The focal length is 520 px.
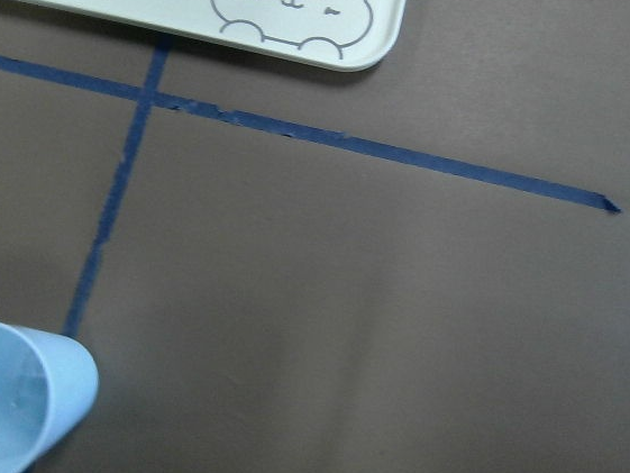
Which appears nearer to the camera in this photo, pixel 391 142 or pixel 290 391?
pixel 290 391

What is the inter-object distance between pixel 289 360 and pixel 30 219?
0.613 feet

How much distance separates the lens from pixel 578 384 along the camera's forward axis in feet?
1.088

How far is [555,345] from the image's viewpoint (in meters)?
0.334

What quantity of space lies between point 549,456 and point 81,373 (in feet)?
0.936

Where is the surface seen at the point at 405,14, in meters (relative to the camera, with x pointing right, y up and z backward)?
(0.064, 0.156, -0.360)

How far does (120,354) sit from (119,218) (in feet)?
0.279

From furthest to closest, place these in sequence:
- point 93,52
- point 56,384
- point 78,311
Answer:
point 93,52 → point 78,311 → point 56,384

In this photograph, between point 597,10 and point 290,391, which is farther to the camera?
point 597,10

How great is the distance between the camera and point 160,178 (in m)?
0.336

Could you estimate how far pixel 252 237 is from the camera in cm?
33.4

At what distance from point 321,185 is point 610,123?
203 mm

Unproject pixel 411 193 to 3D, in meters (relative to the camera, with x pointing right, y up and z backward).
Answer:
(0.064, 0.028, -0.343)

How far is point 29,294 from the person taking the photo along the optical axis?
323mm

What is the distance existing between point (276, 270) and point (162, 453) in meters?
0.129

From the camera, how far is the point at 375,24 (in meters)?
0.354

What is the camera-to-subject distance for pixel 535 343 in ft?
1.095

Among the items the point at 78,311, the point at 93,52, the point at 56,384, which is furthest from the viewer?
the point at 93,52

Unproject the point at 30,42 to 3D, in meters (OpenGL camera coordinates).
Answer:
(-0.192, 0.131, -0.344)

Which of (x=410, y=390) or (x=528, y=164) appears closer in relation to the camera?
(x=410, y=390)

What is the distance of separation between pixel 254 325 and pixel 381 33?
8.42 inches

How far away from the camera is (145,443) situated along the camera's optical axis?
0.314 meters

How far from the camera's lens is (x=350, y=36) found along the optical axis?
0.352 m
